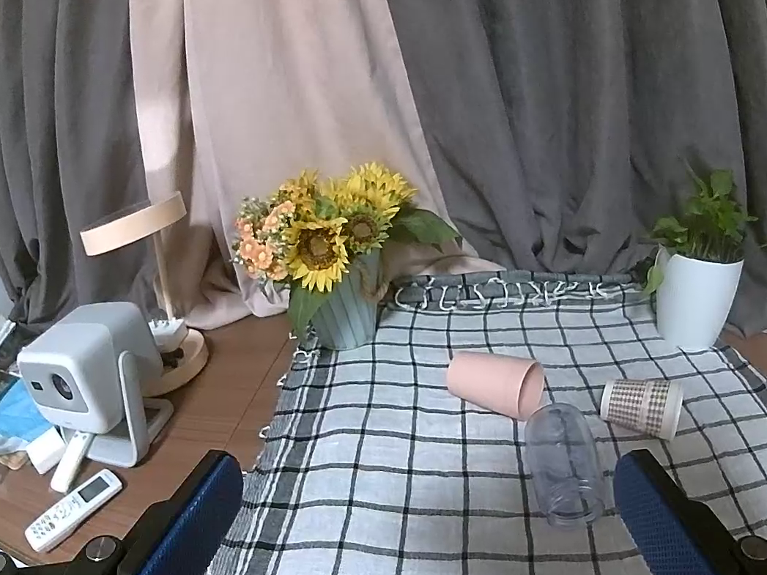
[request] If this photo were rotated 180 degrees, would the sunflower vase at 345,311 end up to the left or right of the houndstooth paper cup at 641,406?
[reply] right
[request] A cursor meant for the lamp at 135,225 was placed on the pink cup at 496,382 by mistake. Which direction, as seen in this photo, corrects it: left or right?
[reply] left
[request] If this image were shown on a transparent display and viewed from its front, is the sunflower vase at 345,311 to the left or right of the lamp at 135,225?
[reply] right
[request] If a robot sorting these two by position mixed up its rule and ordered them left-to-right instead of right-to-left, which comes first, the pink cup at 496,382 or the white potted plant at 697,297?
[reply] the pink cup
